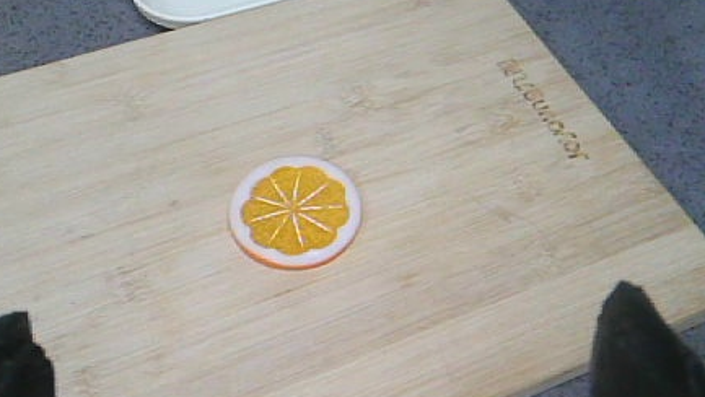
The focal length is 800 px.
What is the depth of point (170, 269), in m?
0.326
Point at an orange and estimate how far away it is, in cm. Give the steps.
Location: (297, 205)
Edges: (230, 212), (360, 212)
Apparent size = 360 - 230 = 130 px
Physical size ≈ 5.5 cm
Depth = focal length × physical size / apparent size = 800 × 5.5 / 130 = 33.8 cm
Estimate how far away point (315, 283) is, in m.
0.323
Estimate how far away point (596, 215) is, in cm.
34.6
